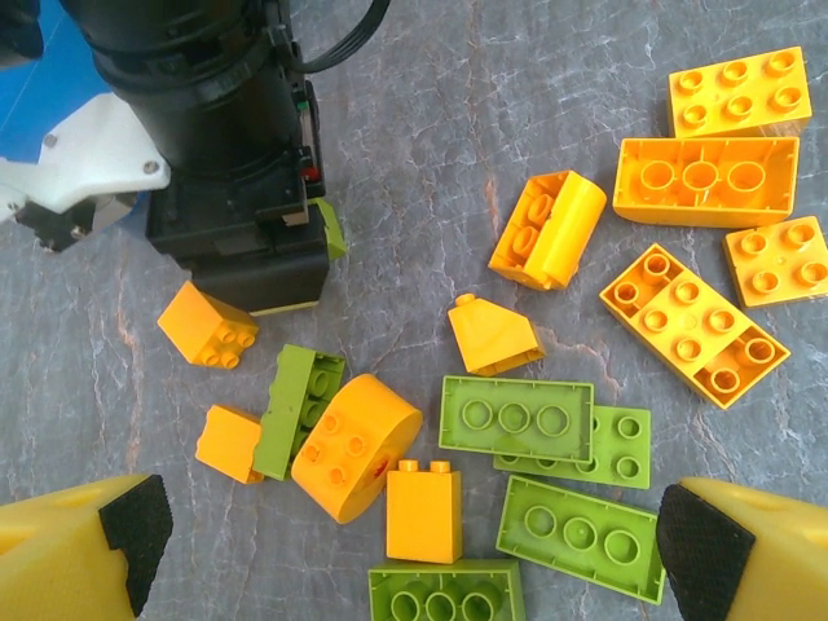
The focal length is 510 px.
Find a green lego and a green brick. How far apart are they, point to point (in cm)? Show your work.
Green lego: at (467, 589), depth ≈ 21.1 cm
Green brick: at (597, 540), depth ≈ 20.3 cm
Gap across the image ≈ 5.7 cm
Depth gap = 21.1 - 20.3 = 0.8 cm
Straight-line distance = sqrt(gap across the image^2 + depth gap^2) = sqrt(5.7^2 + 0.8^2) = 5.8 cm
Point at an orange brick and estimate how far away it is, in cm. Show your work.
Pixel: (228, 440)
Opposite edges: (225, 474), (246, 413)
Span in pixels = sqrt((246 - 225)^2 + (474 - 413)^2) = 65 px
Actual span ≈ 3.5 cm
Depth = focal length * actual span / span in pixels = 510 * 3.5 / 65 = 27.5 cm
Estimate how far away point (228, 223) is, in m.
0.190
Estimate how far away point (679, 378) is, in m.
0.213
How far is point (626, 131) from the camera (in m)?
0.242
